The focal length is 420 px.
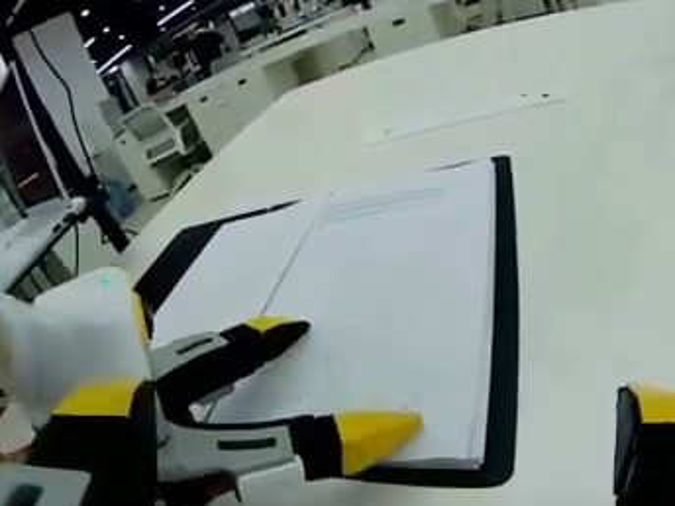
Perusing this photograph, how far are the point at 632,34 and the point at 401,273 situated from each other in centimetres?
65.4

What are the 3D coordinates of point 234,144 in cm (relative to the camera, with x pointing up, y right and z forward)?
(25.1, -24.6, 93.0)

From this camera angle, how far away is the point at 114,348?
0.474 feet

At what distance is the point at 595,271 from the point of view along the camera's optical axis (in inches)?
9.16

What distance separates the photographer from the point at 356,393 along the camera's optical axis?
23.8 centimetres

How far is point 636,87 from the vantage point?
38.1 centimetres

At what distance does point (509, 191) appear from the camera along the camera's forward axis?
339 millimetres

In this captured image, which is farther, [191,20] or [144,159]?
[191,20]

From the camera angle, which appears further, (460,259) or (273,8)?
(273,8)

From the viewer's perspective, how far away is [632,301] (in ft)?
0.661

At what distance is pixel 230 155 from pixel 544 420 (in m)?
0.809

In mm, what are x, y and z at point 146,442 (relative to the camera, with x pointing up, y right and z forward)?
(-47, -48, 87)

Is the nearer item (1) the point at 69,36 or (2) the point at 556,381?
(2) the point at 556,381

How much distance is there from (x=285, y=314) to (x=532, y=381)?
195 millimetres

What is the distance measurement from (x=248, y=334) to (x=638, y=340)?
0.233 metres

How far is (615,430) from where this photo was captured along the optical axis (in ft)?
0.508

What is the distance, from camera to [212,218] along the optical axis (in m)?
0.602
